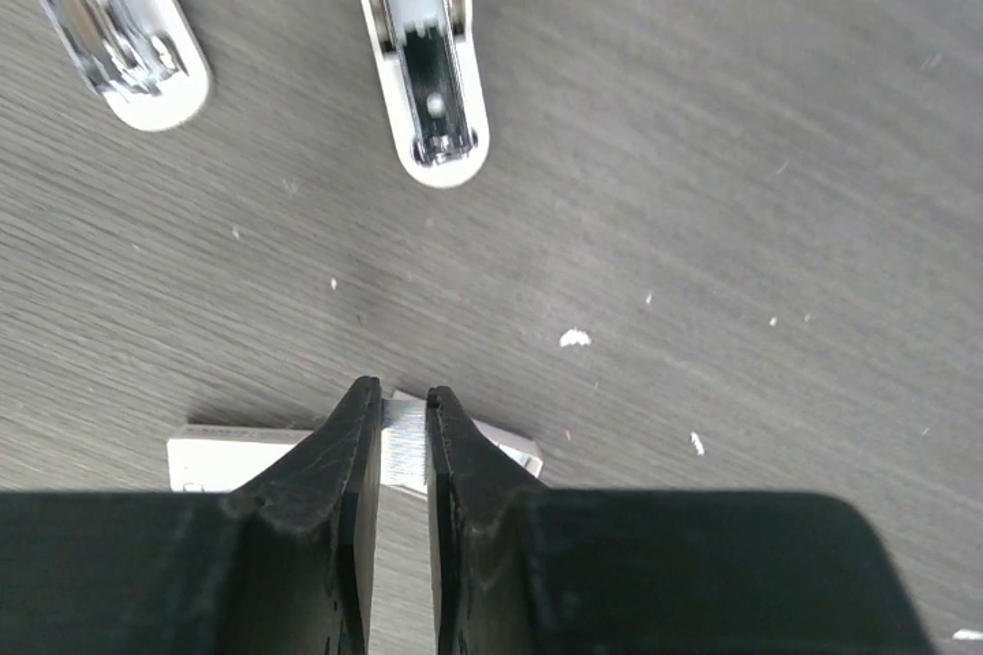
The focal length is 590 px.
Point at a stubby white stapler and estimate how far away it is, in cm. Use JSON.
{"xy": [418, 27], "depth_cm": 15.2}
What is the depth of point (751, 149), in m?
0.181
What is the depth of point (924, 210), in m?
0.188
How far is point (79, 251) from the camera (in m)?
0.188
